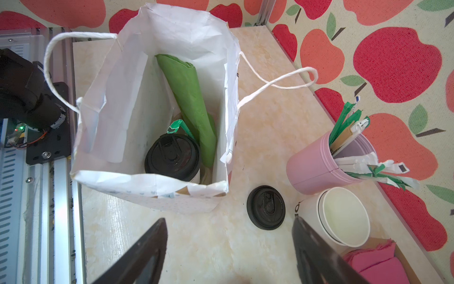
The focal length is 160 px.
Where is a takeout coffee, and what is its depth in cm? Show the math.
Pixel: (172, 160)
Edge pixels: (149, 150), (200, 161)
Span in pixels = √((200 - 149)² + (161 - 150)²) = 52 px
True span ≈ 8.2 cm
Depth = focal length × true span / span in pixels = 160 × 8.2 / 52 = 25.2 cm
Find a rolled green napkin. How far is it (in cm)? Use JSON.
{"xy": [189, 86], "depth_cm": 23.0}
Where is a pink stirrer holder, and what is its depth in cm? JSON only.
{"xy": [312, 167], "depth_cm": 33.5}
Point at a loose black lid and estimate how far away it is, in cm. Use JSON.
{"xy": [266, 207], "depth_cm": 35.6}
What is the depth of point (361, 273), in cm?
32.1
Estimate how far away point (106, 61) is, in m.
0.157
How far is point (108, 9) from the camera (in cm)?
49.9
